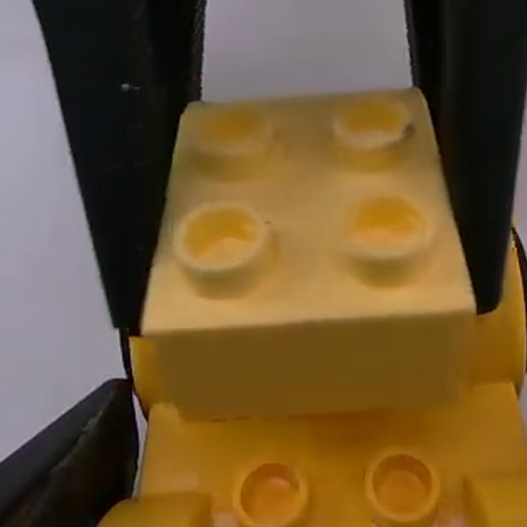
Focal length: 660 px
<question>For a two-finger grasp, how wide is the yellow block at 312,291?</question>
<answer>Around 3.4 cm.</answer>
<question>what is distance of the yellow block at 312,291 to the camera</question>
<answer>Around 7.0 cm.</answer>
